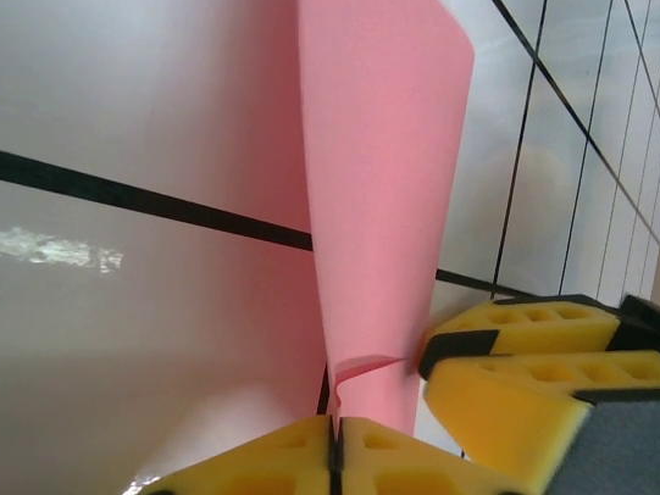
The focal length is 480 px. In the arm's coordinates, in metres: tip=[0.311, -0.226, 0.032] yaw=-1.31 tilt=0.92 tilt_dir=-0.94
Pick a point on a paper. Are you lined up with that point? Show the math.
Paper: pixel (384, 54)
Spot straight below the gripper: (256, 404)
Error right in the image ≈ 0.043 m
Error up in the image ≈ 0.082 m
Image right, in the arm's axes = (cos(yaw), sin(yaw)) = (cos(-1.31), sin(-1.31)) = (0.258, -0.966)
Image up, in the arm's axes = (-sin(yaw), cos(yaw)) = (0.966, 0.258)
Move = error right · image right + error up · image up = 0.043 · (0.258, -0.966) + 0.082 · (0.966, 0.258) = (0.090, -0.020) m
Target = tip + move = (0.311, -0.226) + (0.090, -0.020) = (0.401, -0.246) m
Distance to move = √(0.090² + (-0.020)²) = 0.092 m
Lined up (within 0.02 m)? 0.092 ≥ 0.02, so no
